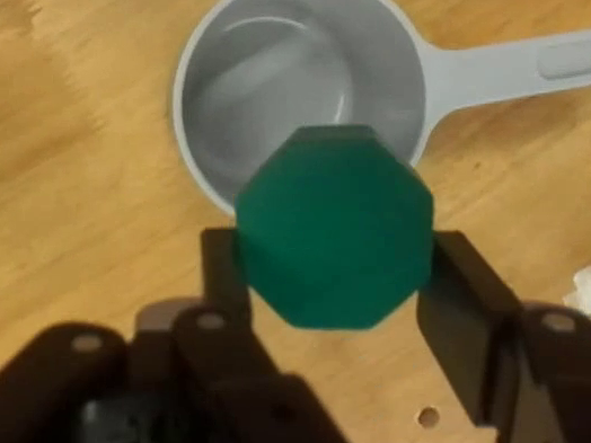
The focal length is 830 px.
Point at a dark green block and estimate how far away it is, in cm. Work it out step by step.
Location: (336, 203)
Edge pixels: (267, 301), (404, 164)
Apparent size = sqrt((404 - 267)^2 + (301 - 164)^2) = 194 px
Physical size: about 3.8 cm
Depth = focal length * physical size / apparent size = 830 * 3.8 / 194 = 16.3 cm
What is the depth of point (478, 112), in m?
0.339
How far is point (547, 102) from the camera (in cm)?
34.2
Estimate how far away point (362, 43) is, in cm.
29.1
